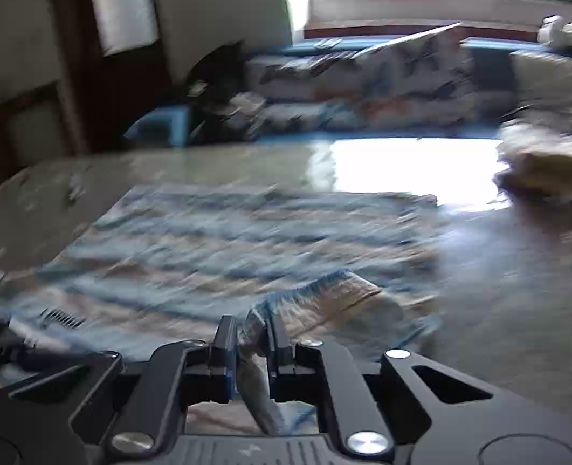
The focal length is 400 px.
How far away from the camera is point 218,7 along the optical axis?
200.1cm

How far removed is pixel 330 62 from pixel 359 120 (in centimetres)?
33.8

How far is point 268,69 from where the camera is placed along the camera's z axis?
75.72 inches

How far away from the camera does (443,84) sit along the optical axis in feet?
5.670

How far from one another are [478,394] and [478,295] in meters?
0.267

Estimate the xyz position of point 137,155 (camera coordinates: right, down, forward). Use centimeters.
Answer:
(-29.4, -15.5, 75.4)

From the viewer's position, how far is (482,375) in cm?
23.8

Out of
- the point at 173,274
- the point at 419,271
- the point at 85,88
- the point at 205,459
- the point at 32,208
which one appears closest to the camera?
the point at 205,459

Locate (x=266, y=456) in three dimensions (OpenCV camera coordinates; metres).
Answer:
(-0.002, 0.033, 0.053)

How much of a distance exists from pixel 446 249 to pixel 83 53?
9.728 ft

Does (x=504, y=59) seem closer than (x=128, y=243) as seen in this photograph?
No

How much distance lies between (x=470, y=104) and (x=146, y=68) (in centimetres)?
199.3

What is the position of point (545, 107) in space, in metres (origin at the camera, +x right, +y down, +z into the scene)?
(1.295, -0.603, 1.613)

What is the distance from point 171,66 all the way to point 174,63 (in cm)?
3.2

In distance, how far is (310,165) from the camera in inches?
23.26

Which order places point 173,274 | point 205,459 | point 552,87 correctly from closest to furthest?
1. point 205,459
2. point 173,274
3. point 552,87

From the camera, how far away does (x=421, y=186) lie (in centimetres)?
49.2

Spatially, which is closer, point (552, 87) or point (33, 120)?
point (552, 87)

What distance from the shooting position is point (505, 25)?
2121 mm

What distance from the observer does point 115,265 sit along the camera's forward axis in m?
0.407

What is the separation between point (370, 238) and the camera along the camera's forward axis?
0.390 m

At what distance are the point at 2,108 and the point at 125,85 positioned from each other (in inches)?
35.52

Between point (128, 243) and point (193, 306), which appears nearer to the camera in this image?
point (193, 306)
